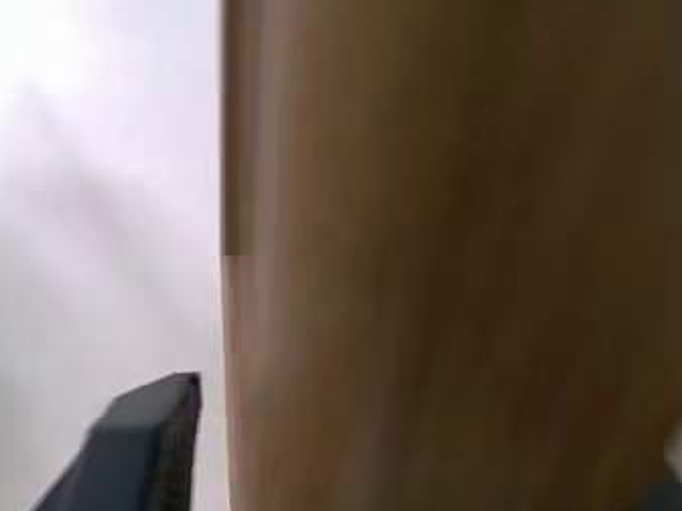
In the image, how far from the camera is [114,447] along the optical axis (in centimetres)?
7.1

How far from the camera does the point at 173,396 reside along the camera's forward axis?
0.081 meters

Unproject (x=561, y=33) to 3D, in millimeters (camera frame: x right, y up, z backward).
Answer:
(13, 13, -50)

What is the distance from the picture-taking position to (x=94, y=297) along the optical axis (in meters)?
0.228

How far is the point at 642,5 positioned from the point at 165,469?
0.050 meters

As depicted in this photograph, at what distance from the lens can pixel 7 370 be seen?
0.215m

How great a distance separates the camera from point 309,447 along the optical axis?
0.198 ft

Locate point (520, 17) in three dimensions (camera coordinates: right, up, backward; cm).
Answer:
(1.0, 1.3, -4.7)

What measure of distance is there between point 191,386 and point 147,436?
1.6 centimetres

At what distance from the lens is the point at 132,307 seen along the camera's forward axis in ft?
0.723

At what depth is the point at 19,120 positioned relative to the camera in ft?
1.044

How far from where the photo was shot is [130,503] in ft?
0.206

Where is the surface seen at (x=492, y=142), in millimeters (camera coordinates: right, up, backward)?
(9, 7, -50)

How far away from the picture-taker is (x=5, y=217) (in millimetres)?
270
